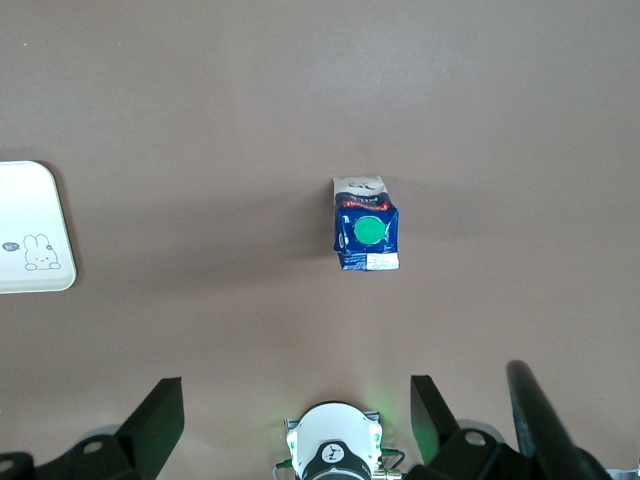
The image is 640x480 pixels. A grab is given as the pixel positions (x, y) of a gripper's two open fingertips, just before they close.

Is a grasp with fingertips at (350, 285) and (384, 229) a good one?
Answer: No

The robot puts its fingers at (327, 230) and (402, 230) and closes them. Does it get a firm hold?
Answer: Yes

